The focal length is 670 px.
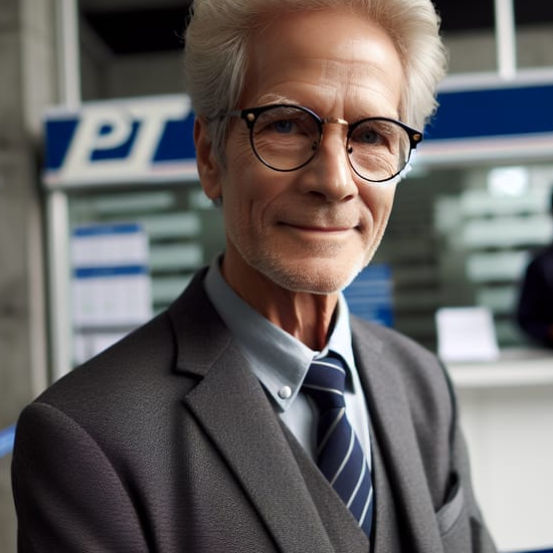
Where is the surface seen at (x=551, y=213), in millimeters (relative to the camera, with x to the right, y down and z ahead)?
(1731, -398, 4154)

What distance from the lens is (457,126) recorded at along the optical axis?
14.0 ft

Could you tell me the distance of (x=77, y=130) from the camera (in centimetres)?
450

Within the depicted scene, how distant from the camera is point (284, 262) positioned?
3.11ft

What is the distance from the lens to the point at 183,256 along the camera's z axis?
4897 millimetres

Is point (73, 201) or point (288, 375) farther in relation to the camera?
point (73, 201)

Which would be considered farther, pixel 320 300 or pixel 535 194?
pixel 535 194

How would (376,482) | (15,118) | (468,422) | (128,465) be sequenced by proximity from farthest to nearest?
(15,118) → (468,422) → (376,482) → (128,465)

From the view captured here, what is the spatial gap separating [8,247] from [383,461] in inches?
157

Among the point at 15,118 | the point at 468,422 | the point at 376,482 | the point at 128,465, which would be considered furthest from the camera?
the point at 15,118

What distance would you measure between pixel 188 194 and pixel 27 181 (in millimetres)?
1063

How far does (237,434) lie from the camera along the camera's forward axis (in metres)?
0.93

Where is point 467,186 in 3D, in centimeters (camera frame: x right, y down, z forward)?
(134, -63, 465)

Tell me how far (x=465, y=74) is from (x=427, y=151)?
0.70m

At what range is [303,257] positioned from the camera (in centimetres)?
94

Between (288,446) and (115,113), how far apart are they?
3.96 m

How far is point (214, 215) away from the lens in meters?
4.79

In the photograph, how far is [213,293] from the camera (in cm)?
109

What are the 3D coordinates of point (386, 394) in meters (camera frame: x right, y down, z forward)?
(0.19, 0.21, 1.16)

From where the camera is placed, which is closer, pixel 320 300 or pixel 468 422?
pixel 320 300

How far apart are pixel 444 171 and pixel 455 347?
4.40ft

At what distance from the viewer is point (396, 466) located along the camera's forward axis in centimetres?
106

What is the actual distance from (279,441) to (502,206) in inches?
165
